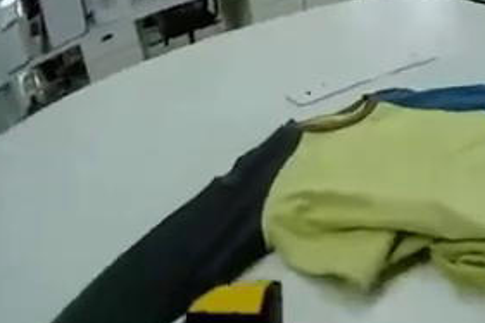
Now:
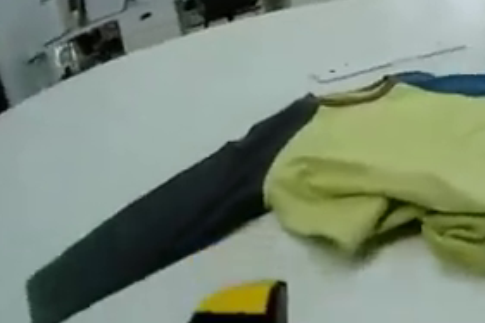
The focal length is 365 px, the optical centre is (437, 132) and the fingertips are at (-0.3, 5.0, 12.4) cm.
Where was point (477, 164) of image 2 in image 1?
[475, 186]
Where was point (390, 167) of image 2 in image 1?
[390, 196]
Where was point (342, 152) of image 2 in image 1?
[337, 183]
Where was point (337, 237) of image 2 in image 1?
[348, 274]
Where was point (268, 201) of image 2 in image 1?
[269, 240]
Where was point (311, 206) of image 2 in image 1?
[314, 242]
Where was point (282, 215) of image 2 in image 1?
[285, 253]
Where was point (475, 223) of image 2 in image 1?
out of view
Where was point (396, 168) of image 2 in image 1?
[396, 197]
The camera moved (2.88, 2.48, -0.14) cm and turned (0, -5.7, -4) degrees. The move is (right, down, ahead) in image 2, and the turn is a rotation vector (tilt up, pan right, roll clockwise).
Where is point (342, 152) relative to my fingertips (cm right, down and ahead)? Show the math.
In image 1: (337, 183)
Lens distortion: small
With the camera's turn undone = (337, 183) rotated by (0, 5.7, 4) degrees = (372, 176)
Disparity in x = 372 − 342 = 30 px
Pixels from centre = 372 − 437 = -65 px
Depth = (focal length × move right − pixels from centre × move ahead) ÷ disparity = (365 × 2.88 − (-65) × (-0.14)) ÷ 30 = (1051.2 − 9.1) ÷ 30 = 1042.1 ÷ 30 = 34.7 cm
Right of the camera ≈ -9.3 cm
Down from the camera ≈ 2.0 cm
Offset = (right, down, depth) − fingertips = (-9.3, 2.0, 34.7) − (-0.3, 5.0, 12.4) = (-9.0, -3.0, 22.3) cm
Between the fingers? no
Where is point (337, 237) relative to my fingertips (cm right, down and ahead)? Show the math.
In image 1: (348, 274)
Lens distortion: significant, but it mostly cancels in the depth
With the camera's turn undone = (348, 274) rotated by (0, 5.7, 4) degrees = (376, 266)
Disparity in x = 376 − 337 = 39 px
Pixels from centre = 376 − 437 = -61 px
Depth = (focal length × move right − pixels from centre × move ahead) ÷ disparity = (365 × 2.88 − (-61) × (-0.14)) ÷ 39 = (1051.2 − 8.54) ÷ 39 = 1042.66 ÷ 39 = 26.7 cm
Right of the camera ≈ -7.8 cm
Down from the camera ≈ 8.2 cm
Offset = (right, down, depth) − fingertips = (-7.8, 8.2, 26.7) − (-0.3, 5.0, 12.4) = (-7.5, 3.2, 14.3) cm
Between the fingers? no
